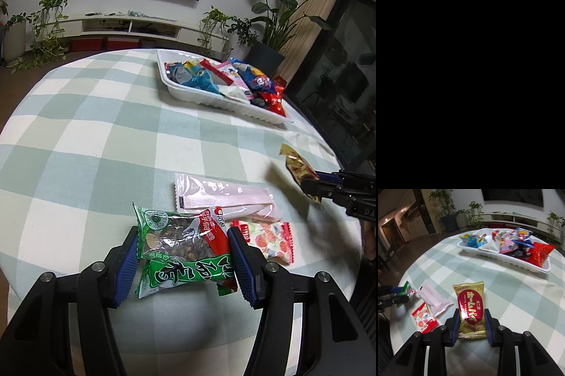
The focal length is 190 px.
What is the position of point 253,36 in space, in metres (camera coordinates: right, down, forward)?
(0.748, -1.705, 1.488)

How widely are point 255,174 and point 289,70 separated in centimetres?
268.1

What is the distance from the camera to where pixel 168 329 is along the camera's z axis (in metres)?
0.105

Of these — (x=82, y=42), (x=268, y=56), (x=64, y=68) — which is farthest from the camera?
(x=268, y=56)

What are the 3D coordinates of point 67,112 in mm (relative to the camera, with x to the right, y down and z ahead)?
(-155, -97, 190)

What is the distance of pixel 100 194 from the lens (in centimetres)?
15.0

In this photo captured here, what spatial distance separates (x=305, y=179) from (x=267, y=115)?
0.177 meters

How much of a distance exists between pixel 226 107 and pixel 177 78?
0.319 feet

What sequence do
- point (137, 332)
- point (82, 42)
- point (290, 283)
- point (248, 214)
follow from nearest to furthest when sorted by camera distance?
1. point (290, 283)
2. point (137, 332)
3. point (248, 214)
4. point (82, 42)

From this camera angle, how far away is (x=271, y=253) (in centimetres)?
15.6

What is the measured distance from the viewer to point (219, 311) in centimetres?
12.2

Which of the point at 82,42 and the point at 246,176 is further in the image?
the point at 82,42

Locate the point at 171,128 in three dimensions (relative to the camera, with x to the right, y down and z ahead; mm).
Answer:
(-20, -75, 226)

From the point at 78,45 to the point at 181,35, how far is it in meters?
1.074

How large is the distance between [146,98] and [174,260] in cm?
23.3

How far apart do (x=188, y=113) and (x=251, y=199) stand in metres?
0.156

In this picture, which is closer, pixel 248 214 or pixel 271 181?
pixel 248 214

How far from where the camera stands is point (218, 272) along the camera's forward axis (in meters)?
0.103

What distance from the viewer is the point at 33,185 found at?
12.9 centimetres

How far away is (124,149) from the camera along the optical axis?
185mm

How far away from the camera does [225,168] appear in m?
0.213

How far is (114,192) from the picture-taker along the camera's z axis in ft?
0.510

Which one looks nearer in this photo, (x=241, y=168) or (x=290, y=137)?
(x=241, y=168)
